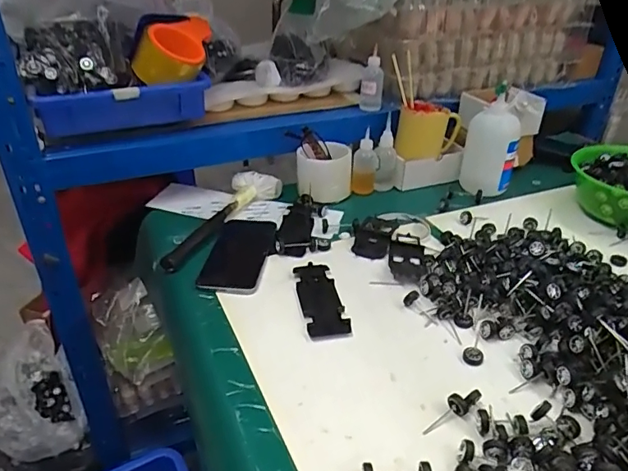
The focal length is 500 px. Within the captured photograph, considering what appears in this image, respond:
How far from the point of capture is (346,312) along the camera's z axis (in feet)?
1.834

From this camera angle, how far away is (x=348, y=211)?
0.797m

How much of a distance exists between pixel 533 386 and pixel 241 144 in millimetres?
546

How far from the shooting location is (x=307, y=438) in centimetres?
43.0

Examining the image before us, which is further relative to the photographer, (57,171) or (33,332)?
(33,332)

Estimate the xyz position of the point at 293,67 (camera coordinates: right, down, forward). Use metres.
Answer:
(-0.036, -0.293, 0.872)

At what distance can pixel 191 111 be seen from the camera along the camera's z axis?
0.763m

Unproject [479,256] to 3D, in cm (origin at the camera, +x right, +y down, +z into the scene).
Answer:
(21.0, 2.7, 63.3)

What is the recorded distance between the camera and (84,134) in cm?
71.0

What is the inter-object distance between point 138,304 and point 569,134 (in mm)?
978

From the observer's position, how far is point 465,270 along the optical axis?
629 mm

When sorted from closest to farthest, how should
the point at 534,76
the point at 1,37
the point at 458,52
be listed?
the point at 1,37, the point at 458,52, the point at 534,76

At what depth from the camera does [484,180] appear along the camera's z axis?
81.3 centimetres

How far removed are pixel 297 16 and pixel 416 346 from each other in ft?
2.069

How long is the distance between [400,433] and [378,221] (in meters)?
0.348

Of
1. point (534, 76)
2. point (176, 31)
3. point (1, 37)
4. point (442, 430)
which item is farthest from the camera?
point (534, 76)

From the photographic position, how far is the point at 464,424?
442 millimetres

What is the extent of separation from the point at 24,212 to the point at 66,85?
0.193 meters

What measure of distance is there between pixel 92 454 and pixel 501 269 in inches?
37.72

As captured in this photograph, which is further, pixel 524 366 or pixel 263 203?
pixel 263 203

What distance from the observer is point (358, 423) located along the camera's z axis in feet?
1.441

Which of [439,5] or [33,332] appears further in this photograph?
[33,332]

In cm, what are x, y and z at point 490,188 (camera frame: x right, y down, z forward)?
(28.8, -7.7, 81.7)
